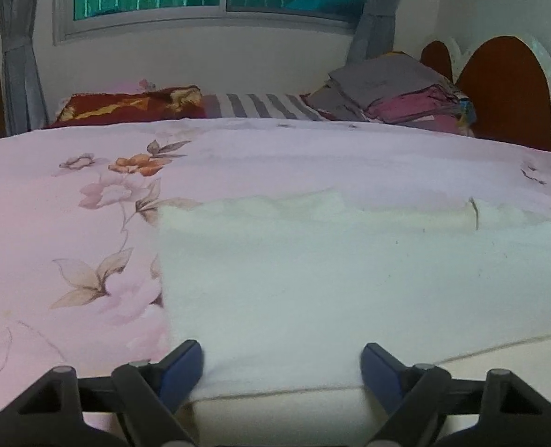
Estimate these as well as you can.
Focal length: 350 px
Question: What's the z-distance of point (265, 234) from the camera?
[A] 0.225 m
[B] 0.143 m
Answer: [A] 0.225 m

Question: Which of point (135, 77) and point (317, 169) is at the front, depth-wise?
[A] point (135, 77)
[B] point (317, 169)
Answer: [B] point (317, 169)

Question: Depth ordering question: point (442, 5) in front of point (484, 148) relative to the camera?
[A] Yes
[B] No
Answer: [B] No

